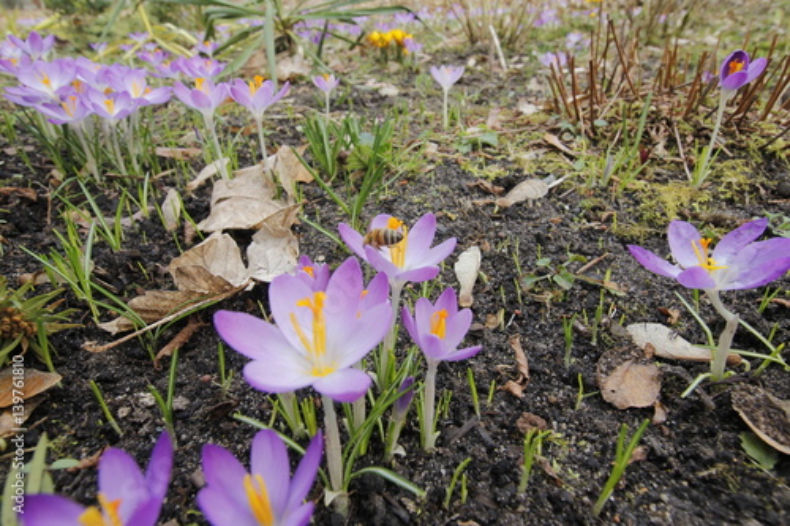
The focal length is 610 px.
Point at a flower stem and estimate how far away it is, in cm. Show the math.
Position in the image: (334, 455)
Edges: (326, 395), (343, 515)
Size in the image = sqrt((343 - 326)^2 + (515 - 395)^2) = 121 px
Actual size ≈ 4.6 cm
Depth = focal length * actual size / size in the image = 610 * 4.6 / 121 = 23.2 cm
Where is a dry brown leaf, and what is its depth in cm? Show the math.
Position in the image: (672, 343)
Edges: (626, 329), (740, 362)
Size in the image = sqrt((740 - 626)^2 + (362 - 329)^2) = 119 px
Actual size ≈ 6.2 cm
Depth = focal length * actual size / size in the image = 610 * 6.2 / 119 = 31.8 cm
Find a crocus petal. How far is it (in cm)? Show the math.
Position in the image: (272, 468)
Edges: (263, 430), (282, 514)
Size in the image = sqrt((282 - 263)^2 + (514 - 430)^2) = 86 px
Actual size ≈ 2.9 cm
Depth = focal length * actual size / size in the image = 610 * 2.9 / 86 = 20.6 cm
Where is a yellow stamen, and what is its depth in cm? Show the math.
Position in the image: (318, 334)
Edges: (313, 293), (319, 375)
Size in the image = sqrt((319 - 313)^2 + (375 - 293)^2) = 82 px
Actual size ≈ 3.1 cm
Depth = focal length * actual size / size in the image = 610 * 3.1 / 82 = 23.1 cm
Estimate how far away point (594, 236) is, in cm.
41.3
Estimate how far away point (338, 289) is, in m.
0.239
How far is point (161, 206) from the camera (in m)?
0.455
